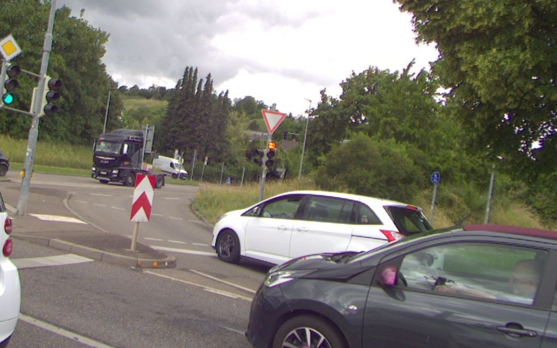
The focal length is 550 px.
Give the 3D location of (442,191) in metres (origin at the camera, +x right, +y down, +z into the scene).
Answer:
(8.26, 0.87, 30.88)

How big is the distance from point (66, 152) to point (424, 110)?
36.4 meters

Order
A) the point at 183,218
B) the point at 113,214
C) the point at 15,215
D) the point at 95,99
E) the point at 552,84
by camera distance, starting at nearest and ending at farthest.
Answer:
the point at 15,215, the point at 552,84, the point at 113,214, the point at 183,218, the point at 95,99

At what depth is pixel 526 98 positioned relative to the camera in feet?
35.6

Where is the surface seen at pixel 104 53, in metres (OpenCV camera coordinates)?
(-20.18, -13.42, 61.69)

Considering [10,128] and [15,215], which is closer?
[15,215]

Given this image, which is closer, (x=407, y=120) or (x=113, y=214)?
(x=113, y=214)

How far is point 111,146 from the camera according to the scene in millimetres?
36284

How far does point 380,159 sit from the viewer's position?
28.1 m

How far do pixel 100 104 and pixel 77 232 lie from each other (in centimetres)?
5229

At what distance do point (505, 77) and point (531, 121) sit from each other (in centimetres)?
281

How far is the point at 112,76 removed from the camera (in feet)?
233

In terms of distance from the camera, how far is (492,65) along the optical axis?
1020 cm

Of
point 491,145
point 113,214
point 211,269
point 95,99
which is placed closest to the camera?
point 211,269

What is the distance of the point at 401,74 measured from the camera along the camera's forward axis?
124 feet

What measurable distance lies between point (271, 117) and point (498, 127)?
7028 millimetres

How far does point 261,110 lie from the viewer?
58.4ft

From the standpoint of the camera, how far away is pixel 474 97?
493 inches

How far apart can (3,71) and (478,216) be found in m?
44.1

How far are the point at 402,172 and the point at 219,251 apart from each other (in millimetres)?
18020

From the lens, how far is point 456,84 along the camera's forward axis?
46.9 ft

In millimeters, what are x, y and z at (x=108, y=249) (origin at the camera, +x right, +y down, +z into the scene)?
(-2685, 1164, 8457)

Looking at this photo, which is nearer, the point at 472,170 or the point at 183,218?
the point at 183,218
